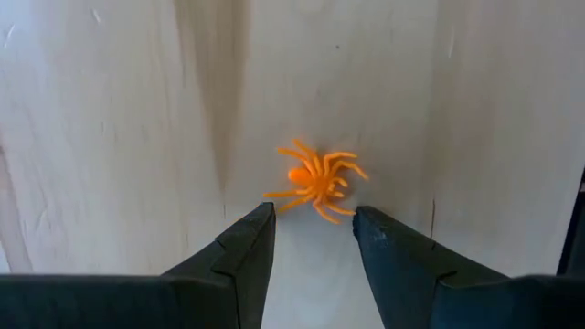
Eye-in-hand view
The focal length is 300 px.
Report the depth value at the orange spider near (x=315, y=177). Answer: around 9.8 cm
in gripper frame, up/down to the orange spider near (x=315, y=177)? Answer: 1.9 cm up
How far should you strafe to line up with the orange spider near (x=315, y=177)? Answer: 0.3 cm left
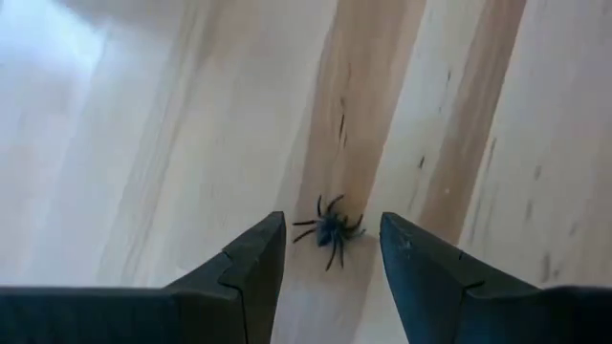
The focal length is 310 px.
Report the depth value at the spiky black plastic spider near (x=332, y=228). Answer: around 14.9 cm
in gripper frame, up/down to the spiky black plastic spider near (x=332, y=228)? Answer: 2.0 cm down
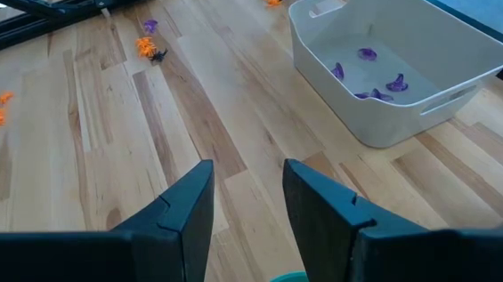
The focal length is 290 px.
Report the depth value at the white bin near (x=428, y=46). Answer: around 33.7 cm
in gripper frame, up/down to the white bin near (x=428, y=46)? Answer: 2.0 cm up
